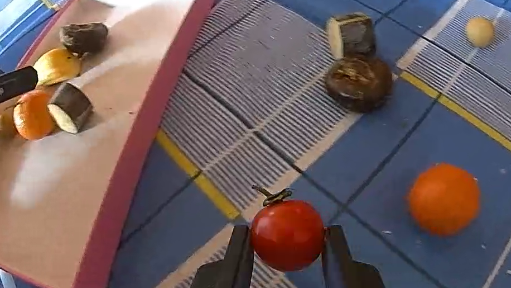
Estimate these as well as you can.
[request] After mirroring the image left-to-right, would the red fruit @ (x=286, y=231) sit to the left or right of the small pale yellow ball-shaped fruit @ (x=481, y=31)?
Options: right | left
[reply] right
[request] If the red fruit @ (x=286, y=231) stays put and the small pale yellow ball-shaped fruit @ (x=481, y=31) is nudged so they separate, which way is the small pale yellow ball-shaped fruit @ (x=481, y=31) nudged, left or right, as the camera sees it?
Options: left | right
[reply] right
